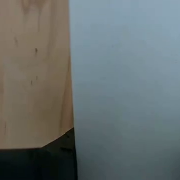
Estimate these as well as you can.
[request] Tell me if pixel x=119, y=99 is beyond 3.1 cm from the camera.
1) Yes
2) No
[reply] 1)
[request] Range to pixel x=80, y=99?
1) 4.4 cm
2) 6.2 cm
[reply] 2)
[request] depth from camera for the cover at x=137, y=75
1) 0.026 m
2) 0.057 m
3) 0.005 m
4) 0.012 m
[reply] 2)
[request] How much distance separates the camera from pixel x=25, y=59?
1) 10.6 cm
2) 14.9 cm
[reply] 1)
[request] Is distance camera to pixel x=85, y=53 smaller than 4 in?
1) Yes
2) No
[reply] 1)
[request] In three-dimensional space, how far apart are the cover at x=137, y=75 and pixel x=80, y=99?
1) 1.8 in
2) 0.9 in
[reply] 2)
